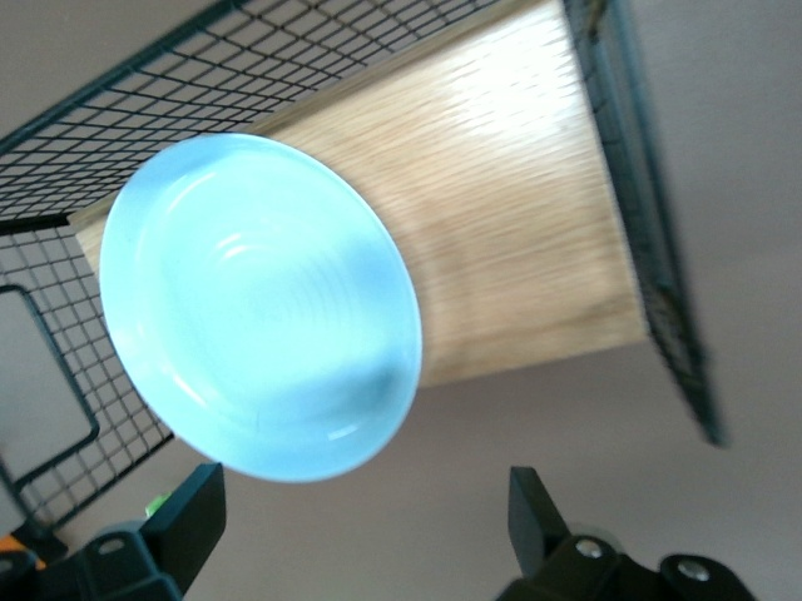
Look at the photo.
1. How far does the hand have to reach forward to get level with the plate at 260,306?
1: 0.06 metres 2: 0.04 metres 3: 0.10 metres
3: 0.10 metres
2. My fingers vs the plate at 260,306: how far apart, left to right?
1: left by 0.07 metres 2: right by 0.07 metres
1: left by 0.07 metres
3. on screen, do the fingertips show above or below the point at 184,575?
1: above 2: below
1: above
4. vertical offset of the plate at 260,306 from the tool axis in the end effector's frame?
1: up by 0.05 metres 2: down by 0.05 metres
1: up by 0.05 metres
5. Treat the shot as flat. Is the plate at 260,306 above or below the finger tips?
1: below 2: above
2: above
